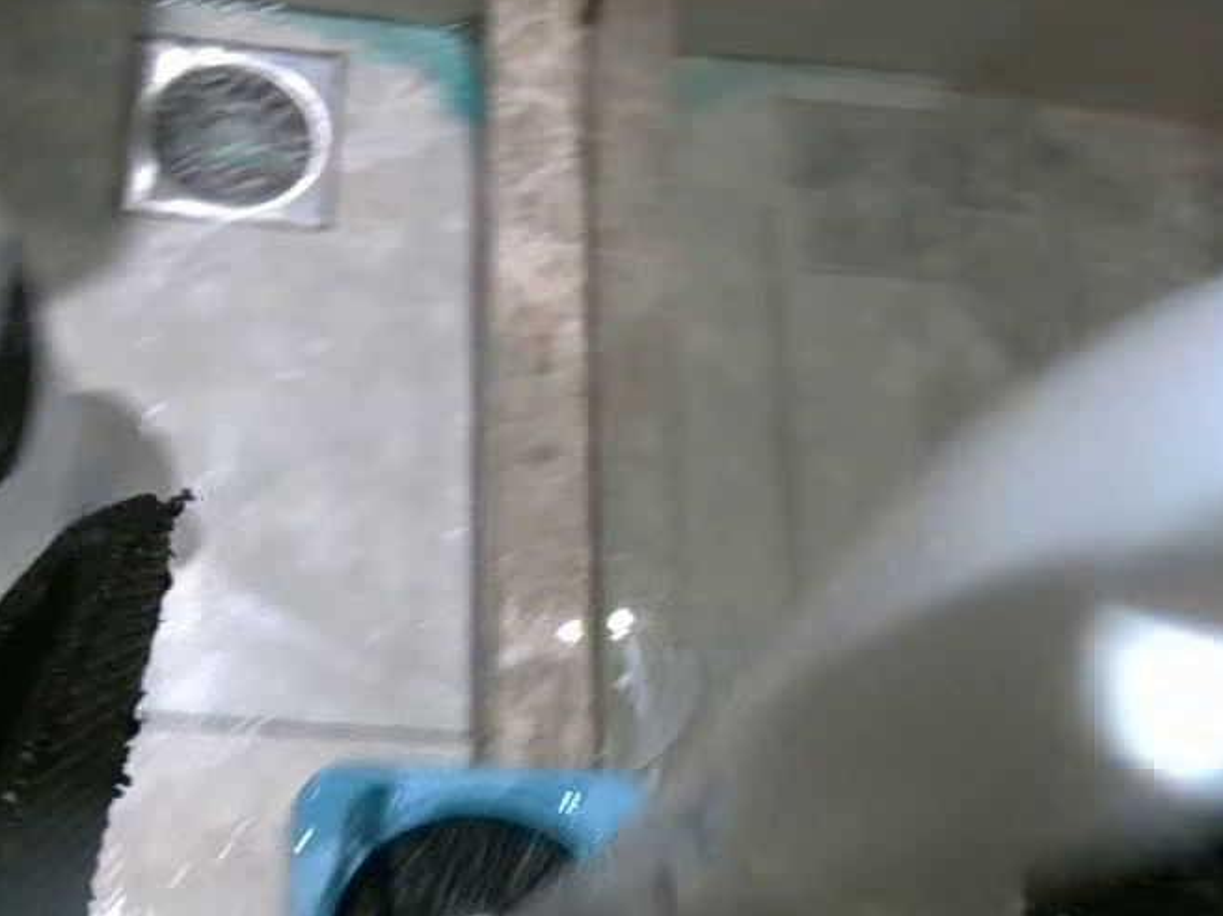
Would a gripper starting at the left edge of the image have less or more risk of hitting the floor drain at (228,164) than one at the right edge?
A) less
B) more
B
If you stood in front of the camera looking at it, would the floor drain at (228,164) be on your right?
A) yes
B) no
A
